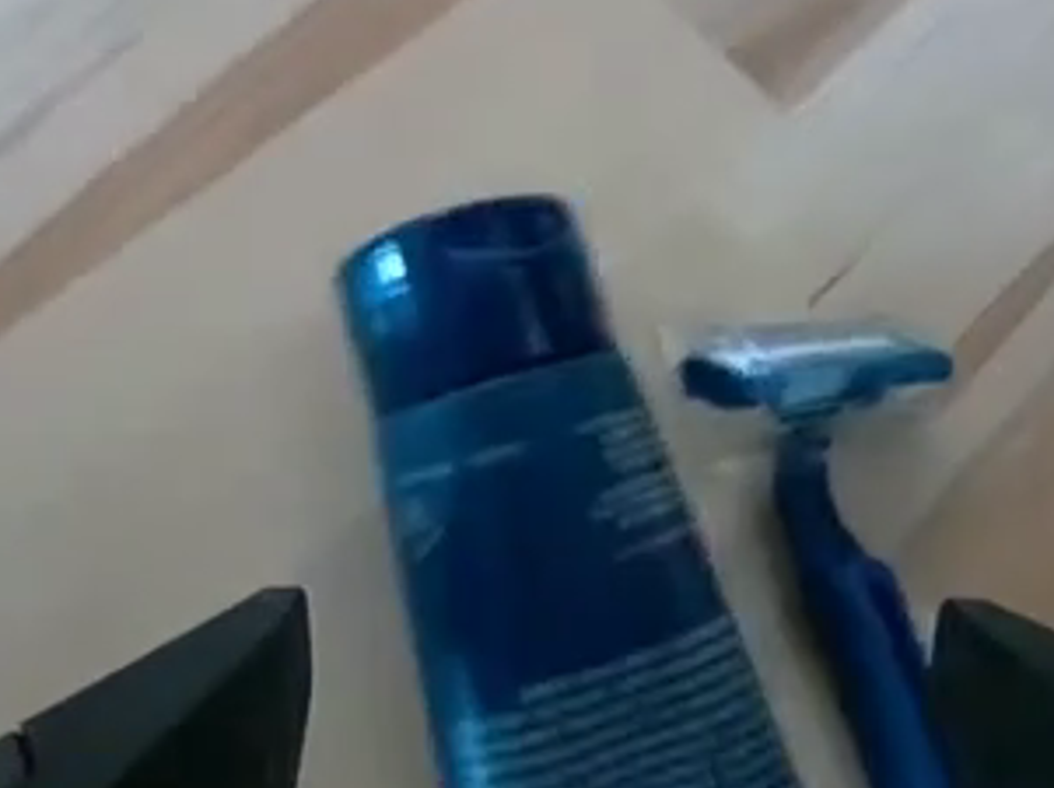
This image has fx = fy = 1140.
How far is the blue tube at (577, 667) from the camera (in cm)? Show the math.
Real size: about 3.3 cm
Edge pixels: (433, 725), (726, 608)
Apparent size = sqrt((726 - 433)^2 + (725 - 608)^2) = 315 px
Distance from the camera = focal length * real size / apparent size = 1140 * 3.3 / 315 = 11.9 cm
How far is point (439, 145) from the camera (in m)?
0.15
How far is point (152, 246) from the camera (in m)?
0.14
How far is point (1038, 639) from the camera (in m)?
0.09
